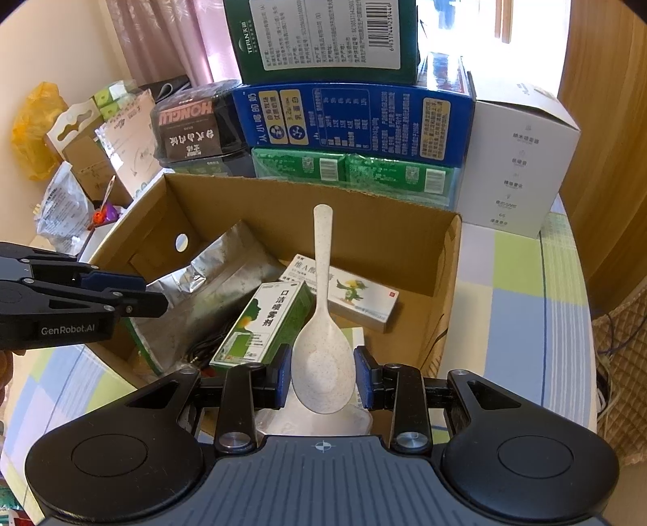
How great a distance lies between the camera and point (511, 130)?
9.46 inches

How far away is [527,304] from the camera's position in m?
0.29

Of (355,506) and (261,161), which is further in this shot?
(261,161)

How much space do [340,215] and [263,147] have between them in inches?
6.94

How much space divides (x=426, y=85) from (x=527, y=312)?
265 millimetres

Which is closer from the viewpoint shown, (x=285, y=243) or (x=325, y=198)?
(x=325, y=198)

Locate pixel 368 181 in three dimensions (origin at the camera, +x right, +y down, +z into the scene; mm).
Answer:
(54, -114, 339)

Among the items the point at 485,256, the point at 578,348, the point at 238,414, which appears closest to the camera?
the point at 238,414

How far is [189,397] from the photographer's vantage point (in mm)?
72

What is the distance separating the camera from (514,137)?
0.24 metres

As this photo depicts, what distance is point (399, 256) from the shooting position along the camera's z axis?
0.28 m

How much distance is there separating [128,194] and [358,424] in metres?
1.15

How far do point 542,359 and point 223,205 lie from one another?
1.261 ft

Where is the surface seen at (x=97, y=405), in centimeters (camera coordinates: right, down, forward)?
(-28.1, 15.8, 27.3)

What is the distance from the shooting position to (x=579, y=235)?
0.48 m

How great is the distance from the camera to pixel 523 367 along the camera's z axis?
249 millimetres

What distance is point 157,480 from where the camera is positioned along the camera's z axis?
0.04 metres
